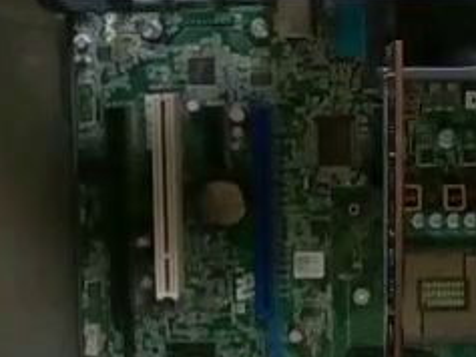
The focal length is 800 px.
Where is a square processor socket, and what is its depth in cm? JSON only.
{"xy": [444, 281], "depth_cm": 34.4}
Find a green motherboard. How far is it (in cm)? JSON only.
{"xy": [221, 315], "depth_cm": 34.7}
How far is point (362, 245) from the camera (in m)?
0.345
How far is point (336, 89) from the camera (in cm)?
34.1
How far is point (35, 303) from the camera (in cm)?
29.6
